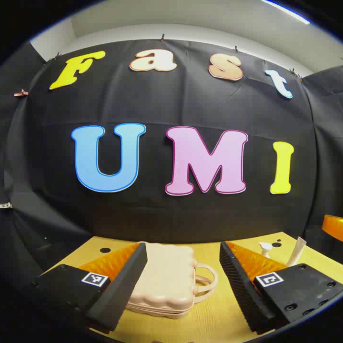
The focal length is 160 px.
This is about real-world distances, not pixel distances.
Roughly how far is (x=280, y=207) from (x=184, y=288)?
706 millimetres

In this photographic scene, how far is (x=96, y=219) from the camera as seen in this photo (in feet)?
2.146

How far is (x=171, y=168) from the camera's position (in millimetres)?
627

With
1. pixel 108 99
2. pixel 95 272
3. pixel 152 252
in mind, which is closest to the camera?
pixel 95 272

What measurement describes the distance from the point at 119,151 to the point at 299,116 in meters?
1.089

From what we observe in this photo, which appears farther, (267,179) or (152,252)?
(267,179)

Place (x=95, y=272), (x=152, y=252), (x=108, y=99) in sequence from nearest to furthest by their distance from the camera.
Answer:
(x=95, y=272), (x=152, y=252), (x=108, y=99)

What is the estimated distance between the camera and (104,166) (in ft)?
1.950

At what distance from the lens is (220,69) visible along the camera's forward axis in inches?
26.54

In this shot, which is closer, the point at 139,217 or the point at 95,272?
the point at 95,272

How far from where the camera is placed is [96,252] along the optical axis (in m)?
0.559

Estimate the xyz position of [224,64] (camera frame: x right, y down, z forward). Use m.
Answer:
(0.303, -0.748, 0.677)

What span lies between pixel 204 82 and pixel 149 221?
0.816 metres

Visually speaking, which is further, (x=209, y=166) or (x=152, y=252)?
(x=209, y=166)

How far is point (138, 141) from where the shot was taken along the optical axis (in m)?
0.607

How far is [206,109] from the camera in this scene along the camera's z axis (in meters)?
0.638

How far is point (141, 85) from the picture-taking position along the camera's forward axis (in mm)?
622

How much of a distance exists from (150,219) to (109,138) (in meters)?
0.439

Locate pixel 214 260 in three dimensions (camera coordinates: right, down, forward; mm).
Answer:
(176, 432, 530)

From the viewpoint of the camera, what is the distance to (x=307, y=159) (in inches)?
26.08

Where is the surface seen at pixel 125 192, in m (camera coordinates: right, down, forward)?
(-0.199, 0.096, 0.623)

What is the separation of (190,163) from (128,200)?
31.7cm

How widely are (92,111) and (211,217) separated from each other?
797 millimetres
